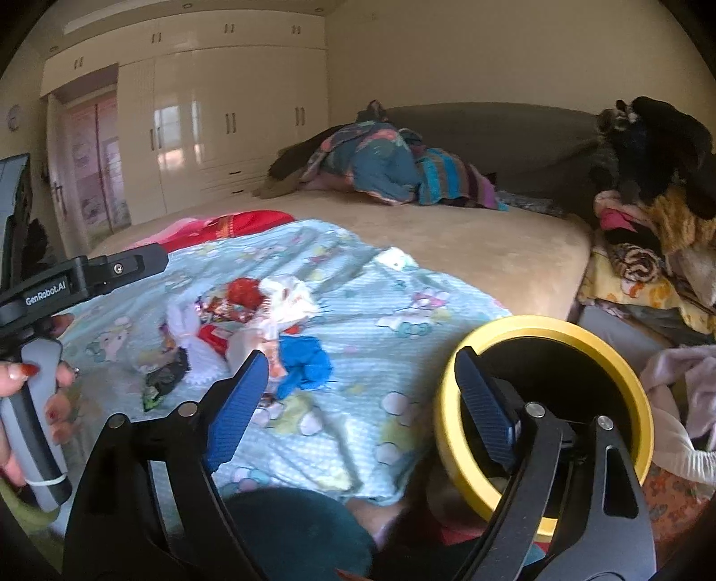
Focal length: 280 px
camera depth of pixel [140, 357]: 11.1 in.
spatial distance pixel [534, 243] to pixel [308, 444]: 30.7 in.
foreground pick, pixel [273, 340] vs pixel [490, 165]: Pixel [273, 340].
pixel [459, 221] depth from viewpoint: 34.9 in.
real distance pixel [203, 188] to pixel [490, 165]: 100.6 in.
depth at pixel [203, 188]: 92.8 in.
